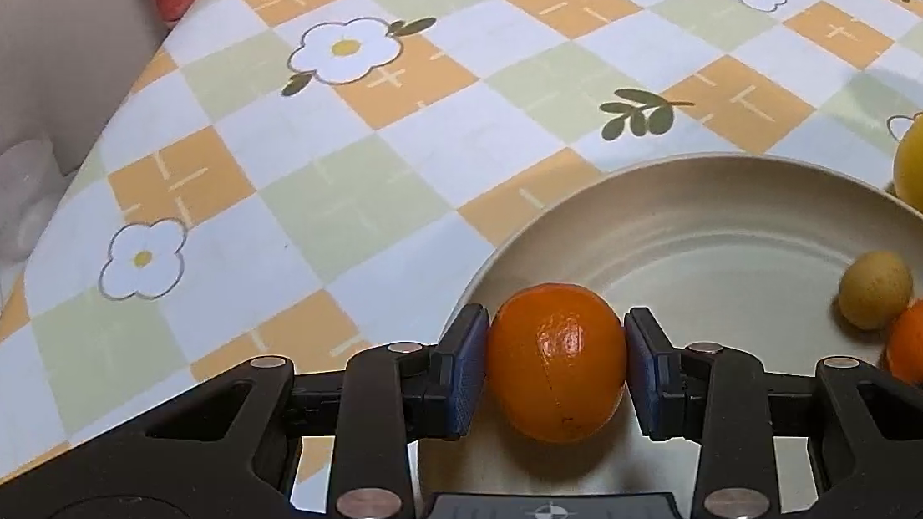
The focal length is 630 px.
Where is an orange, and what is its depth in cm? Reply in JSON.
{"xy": [559, 375], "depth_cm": 13.7}
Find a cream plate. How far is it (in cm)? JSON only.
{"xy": [699, 227], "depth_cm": 21.1}
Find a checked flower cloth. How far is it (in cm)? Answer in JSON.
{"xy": [482, 43], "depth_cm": 30.1}
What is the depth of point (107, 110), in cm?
86.8
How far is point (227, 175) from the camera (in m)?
0.230
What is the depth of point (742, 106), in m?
0.279
